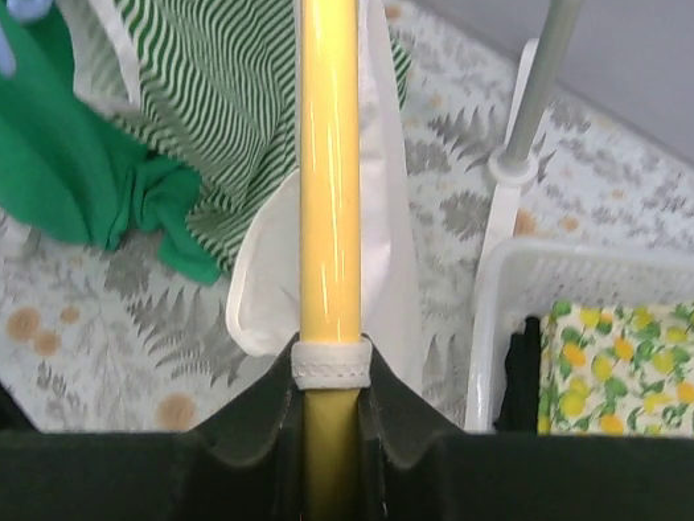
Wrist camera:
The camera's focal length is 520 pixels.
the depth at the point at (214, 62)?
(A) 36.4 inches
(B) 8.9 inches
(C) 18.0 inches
(C)
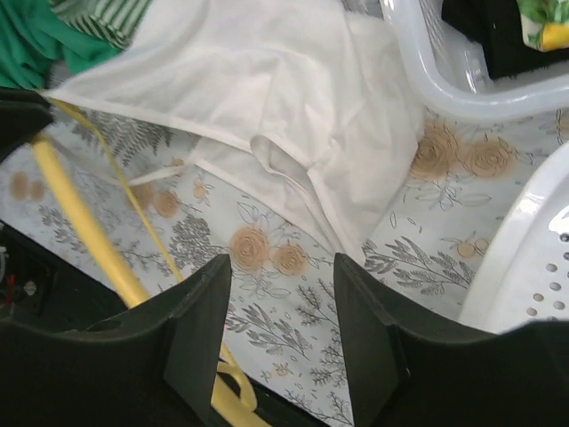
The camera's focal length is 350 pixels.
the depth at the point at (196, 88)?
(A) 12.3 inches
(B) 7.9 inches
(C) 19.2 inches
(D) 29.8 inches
(A)
